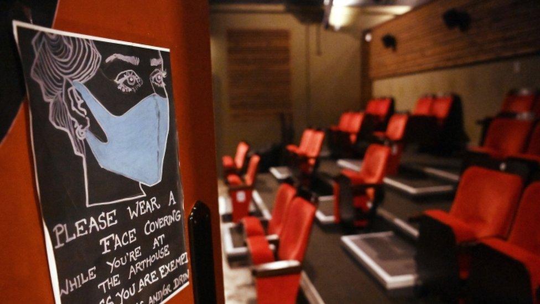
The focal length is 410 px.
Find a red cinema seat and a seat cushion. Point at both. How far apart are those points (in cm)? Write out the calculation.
Red cinema seat: pixel (465, 226), depth ≈ 251.4 cm
Seat cushion: pixel (455, 225), depth ≈ 250.4 cm
Difference in the image plane ≈ 7.0 cm
Depth difference = 251.4 - 250.4 = 1.0 cm
Distance = √(difference in the image plane² + depth difference²) = √(7.0² + 1.0²) = 7.1 cm
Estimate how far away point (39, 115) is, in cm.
103.4
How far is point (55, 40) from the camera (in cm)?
105.2
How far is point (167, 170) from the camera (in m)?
1.277
